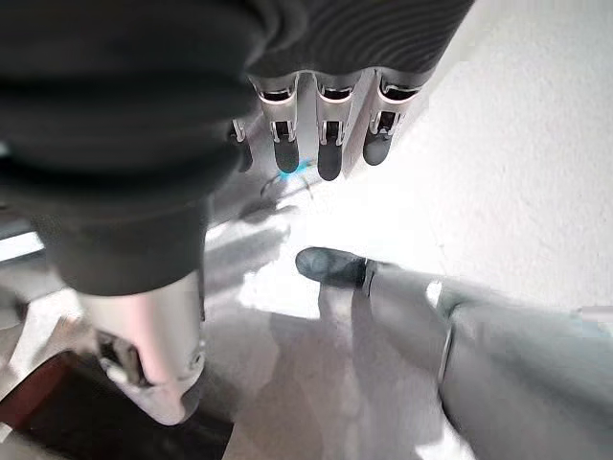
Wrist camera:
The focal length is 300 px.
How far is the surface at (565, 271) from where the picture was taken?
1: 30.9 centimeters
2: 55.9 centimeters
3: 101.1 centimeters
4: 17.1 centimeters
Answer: 2
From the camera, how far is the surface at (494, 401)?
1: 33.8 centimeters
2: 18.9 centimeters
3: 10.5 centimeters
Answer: 2
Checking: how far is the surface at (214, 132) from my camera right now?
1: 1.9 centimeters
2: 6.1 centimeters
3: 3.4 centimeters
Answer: 2
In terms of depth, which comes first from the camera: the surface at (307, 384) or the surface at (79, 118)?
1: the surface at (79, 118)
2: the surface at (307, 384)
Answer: 1
